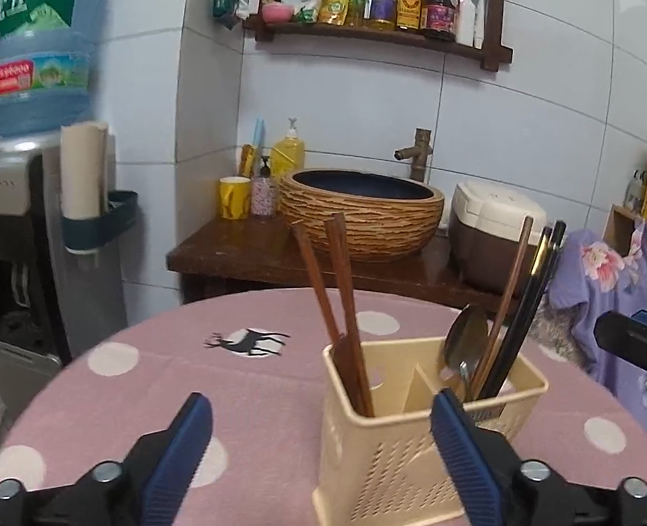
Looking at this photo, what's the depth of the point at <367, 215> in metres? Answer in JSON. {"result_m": 0.714}
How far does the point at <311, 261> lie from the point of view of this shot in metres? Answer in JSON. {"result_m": 0.217}
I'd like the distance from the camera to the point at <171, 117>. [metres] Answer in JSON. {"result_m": 0.705}
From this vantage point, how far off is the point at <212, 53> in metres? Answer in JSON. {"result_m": 0.799}
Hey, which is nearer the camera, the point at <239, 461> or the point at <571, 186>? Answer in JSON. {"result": "point at <239, 461>"}
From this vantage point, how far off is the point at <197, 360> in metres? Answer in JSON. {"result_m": 0.440}
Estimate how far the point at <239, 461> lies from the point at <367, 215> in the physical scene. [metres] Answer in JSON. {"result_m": 0.514}
